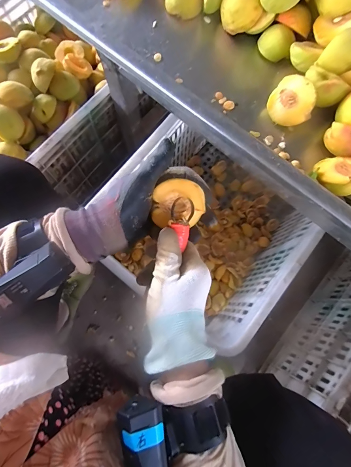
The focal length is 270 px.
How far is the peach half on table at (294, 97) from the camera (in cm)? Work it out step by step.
Opposite edges: (291, 74), (291, 126)
True size ≈ 7.4 cm
Size in the image = 126 - 74 = 52 px
Depth = focal length · true size / size in the image = 270 · 7.4 / 52 = 38.4 cm
